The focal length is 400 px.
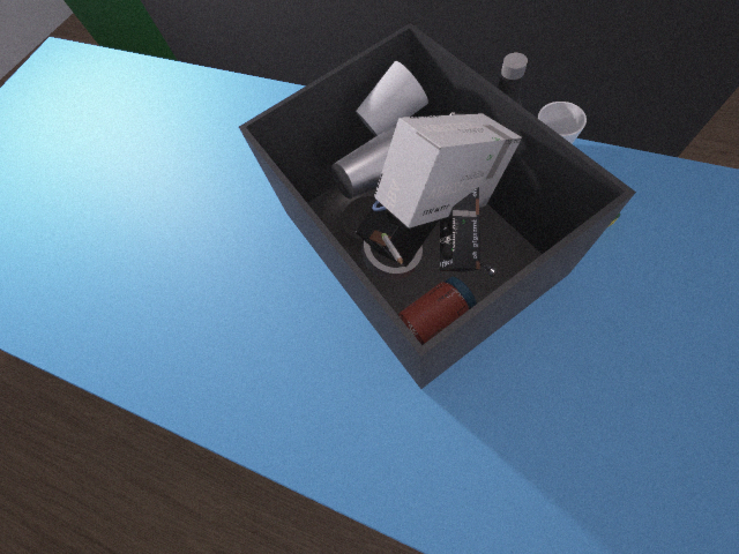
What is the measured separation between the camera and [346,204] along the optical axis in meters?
0.733

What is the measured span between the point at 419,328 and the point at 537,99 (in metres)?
0.848

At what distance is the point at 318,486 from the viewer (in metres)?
0.557

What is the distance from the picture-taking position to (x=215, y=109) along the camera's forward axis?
0.888 m

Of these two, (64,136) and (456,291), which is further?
(64,136)

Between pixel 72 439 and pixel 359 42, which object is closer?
pixel 359 42

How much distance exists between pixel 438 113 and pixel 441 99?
3.4 cm

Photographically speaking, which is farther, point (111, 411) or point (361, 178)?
point (111, 411)

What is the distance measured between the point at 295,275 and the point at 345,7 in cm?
79.1

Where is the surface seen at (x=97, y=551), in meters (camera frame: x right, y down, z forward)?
(-0.889, 0.896, 1.305)

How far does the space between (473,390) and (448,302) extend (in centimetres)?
13.5

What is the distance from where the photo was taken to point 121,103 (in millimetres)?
933

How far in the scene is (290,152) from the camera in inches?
24.88

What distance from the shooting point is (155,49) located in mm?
2136

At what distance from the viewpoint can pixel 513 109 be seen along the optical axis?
51.0 cm

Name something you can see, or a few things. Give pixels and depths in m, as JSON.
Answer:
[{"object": "box", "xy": [442, 164], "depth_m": 0.421}, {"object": "cup", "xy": [392, 99], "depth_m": 0.559}, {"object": "jar", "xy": [438, 308], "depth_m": 0.569}]

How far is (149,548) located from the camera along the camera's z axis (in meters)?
1.290

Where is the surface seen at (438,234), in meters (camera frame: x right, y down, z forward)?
(0.119, -0.073, 0.691)
